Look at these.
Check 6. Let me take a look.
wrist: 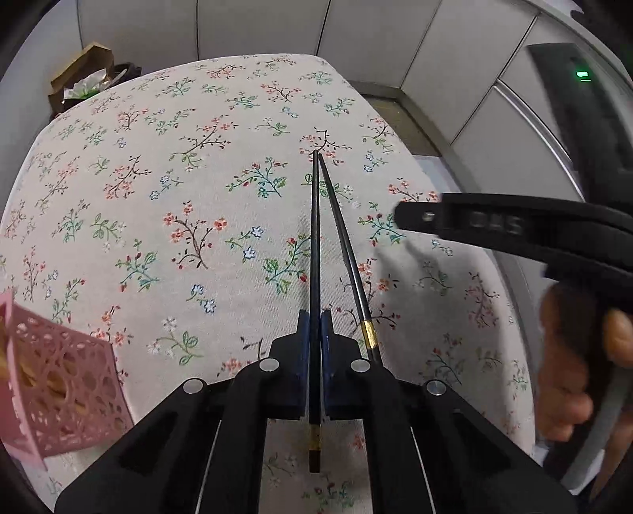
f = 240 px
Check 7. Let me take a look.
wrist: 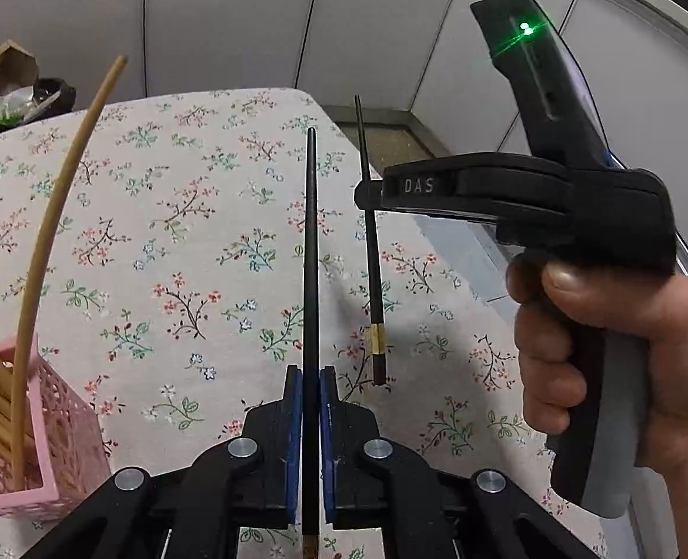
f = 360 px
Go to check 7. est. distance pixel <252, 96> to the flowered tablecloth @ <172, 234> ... 27.5 cm
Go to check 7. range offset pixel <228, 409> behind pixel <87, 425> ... 5.7 cm
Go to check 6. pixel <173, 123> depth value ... 20.7 cm
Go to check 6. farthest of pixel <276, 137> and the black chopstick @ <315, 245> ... pixel <276, 137>
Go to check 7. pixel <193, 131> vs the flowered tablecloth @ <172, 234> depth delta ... 9.0 cm
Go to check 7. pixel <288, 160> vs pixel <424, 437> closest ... pixel <424, 437>
